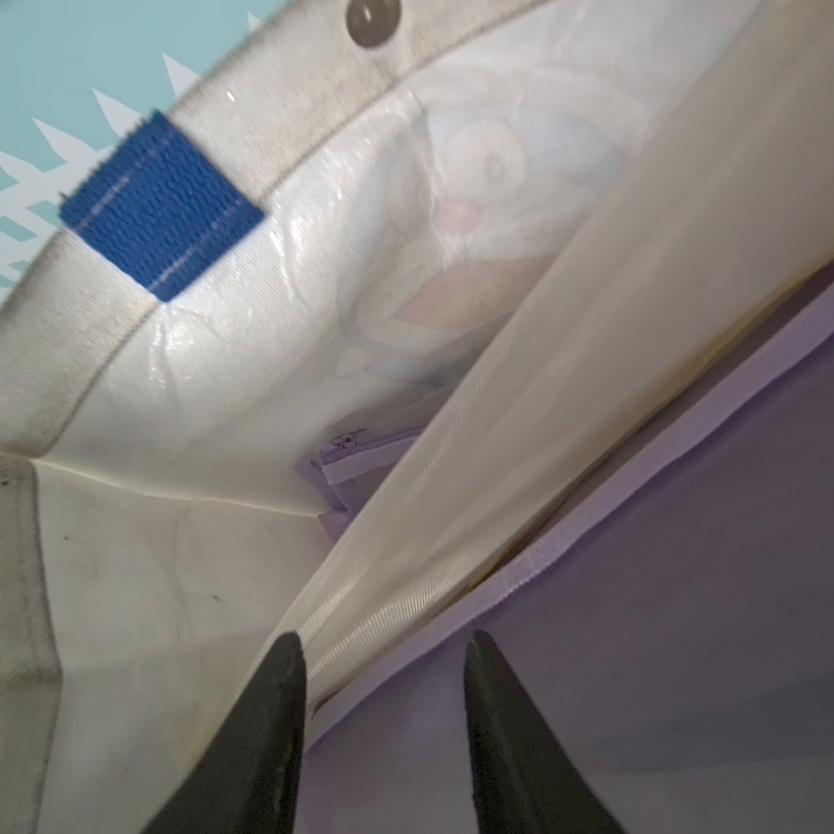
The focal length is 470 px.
To be aimed dead at the canvas bag at column 270, row 285, I should move in my camera view up.
The canvas bag at column 270, row 285 lies ahead of the gripper tips, along the gripper axis, by 8.8 cm.
The off-center distance of the canvas bag at column 270, row 285 from the gripper centerline is 3.9 cm left.
